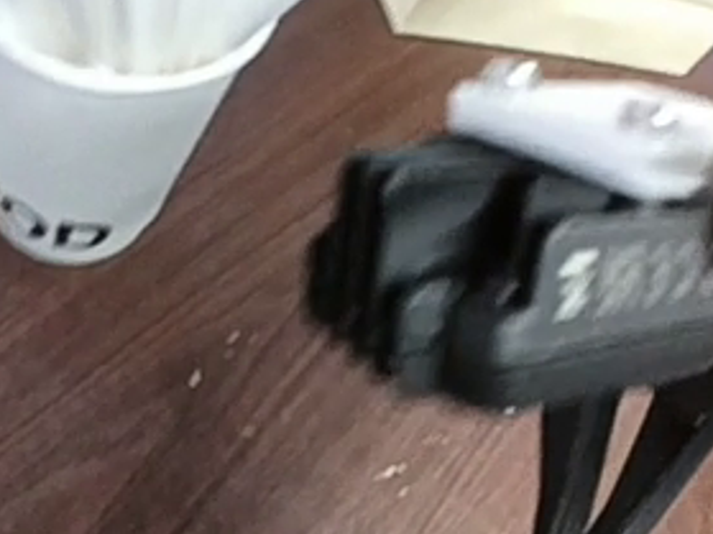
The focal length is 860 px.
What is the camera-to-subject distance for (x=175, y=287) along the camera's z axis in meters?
0.30

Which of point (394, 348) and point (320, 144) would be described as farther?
point (320, 144)

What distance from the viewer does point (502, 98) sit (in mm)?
92

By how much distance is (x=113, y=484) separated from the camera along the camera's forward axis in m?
0.26

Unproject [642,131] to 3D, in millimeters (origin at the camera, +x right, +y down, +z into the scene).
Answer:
(30, -14, 86)

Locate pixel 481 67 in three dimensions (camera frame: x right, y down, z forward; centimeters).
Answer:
(6.4, -10.2, 42.9)

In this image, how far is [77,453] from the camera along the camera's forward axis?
0.843ft

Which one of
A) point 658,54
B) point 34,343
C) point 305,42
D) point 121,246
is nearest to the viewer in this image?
point 34,343

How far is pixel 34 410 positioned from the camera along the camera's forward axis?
0.26 metres

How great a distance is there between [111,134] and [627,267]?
16.1 centimetres

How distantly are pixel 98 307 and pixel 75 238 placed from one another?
2.8 cm

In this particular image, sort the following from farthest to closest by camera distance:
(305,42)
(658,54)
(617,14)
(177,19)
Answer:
(658,54)
(617,14)
(305,42)
(177,19)

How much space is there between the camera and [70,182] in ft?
0.78

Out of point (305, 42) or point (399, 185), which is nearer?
point (399, 185)

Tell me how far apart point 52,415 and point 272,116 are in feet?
0.53

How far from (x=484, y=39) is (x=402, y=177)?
0.37 m

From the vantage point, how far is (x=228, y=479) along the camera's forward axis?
0.27 metres

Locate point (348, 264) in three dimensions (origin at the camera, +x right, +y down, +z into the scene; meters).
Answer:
(-0.001, 0.000, 0.095)

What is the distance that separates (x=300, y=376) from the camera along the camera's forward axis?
302 millimetres

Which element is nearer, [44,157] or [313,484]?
[44,157]

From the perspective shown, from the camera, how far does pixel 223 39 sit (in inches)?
7.73

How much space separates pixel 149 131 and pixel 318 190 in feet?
0.44

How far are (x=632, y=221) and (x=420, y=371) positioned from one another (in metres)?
0.03
